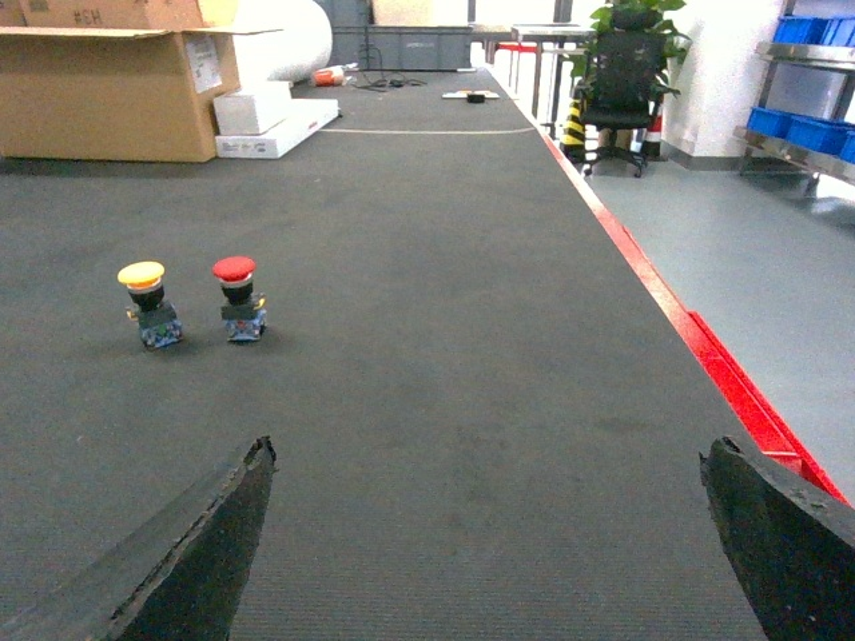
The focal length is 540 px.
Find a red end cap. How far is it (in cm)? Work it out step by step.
Pixel: (235, 267)
Edge pixels: (213, 269), (254, 269)
Span in pixels = 254 - 213 = 41 px
Physical span ~ 3.8 cm
Depth = focal length * physical span / span in pixels = 540 * 3.8 / 41 = 50.0 cm
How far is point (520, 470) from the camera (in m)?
0.390
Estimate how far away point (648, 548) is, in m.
0.336
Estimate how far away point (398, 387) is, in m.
0.474
